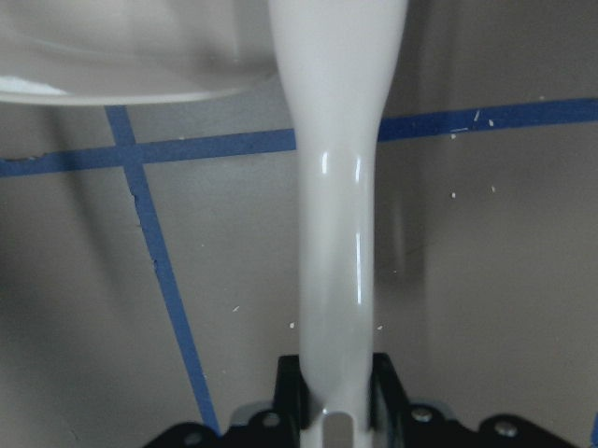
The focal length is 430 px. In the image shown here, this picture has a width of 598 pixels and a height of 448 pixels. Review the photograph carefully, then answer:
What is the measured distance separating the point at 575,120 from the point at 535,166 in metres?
0.02

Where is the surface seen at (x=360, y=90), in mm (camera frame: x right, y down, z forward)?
(17, -38, 121)

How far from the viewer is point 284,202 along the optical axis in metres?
0.21

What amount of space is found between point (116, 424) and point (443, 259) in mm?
239

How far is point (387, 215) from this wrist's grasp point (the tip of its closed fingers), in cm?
8.2

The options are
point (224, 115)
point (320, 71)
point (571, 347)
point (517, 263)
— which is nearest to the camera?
point (320, 71)

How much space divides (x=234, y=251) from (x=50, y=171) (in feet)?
0.32

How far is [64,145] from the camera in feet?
0.66

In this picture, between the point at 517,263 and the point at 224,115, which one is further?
the point at 517,263

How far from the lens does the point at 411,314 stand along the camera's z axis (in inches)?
9.04

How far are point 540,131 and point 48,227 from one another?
0.779 feet

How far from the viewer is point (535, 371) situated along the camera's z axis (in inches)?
9.48

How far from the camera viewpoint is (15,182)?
21.2cm

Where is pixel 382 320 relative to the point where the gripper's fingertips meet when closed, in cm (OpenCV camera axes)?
(3.2, -0.7, 7.2)

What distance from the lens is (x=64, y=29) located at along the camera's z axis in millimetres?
177

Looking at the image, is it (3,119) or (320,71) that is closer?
(320,71)

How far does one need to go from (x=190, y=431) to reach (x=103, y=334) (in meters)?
0.17

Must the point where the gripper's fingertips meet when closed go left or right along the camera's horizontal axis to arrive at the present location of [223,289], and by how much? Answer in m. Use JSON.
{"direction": "left", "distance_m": 0.053}

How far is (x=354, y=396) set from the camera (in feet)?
0.45

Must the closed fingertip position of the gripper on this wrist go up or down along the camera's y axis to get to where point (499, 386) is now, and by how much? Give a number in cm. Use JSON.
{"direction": "down", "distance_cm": 3.5}

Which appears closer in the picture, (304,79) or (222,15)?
(304,79)

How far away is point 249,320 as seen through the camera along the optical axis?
9.45 inches

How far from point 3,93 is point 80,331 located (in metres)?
0.16

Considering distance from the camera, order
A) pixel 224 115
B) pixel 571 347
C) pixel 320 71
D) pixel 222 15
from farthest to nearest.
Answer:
1. pixel 571 347
2. pixel 224 115
3. pixel 222 15
4. pixel 320 71

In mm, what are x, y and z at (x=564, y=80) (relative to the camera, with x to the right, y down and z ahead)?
(105, -58, 172)

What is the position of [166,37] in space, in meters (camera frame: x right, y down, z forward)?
(-0.054, -0.076, 0.174)

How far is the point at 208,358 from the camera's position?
256 mm
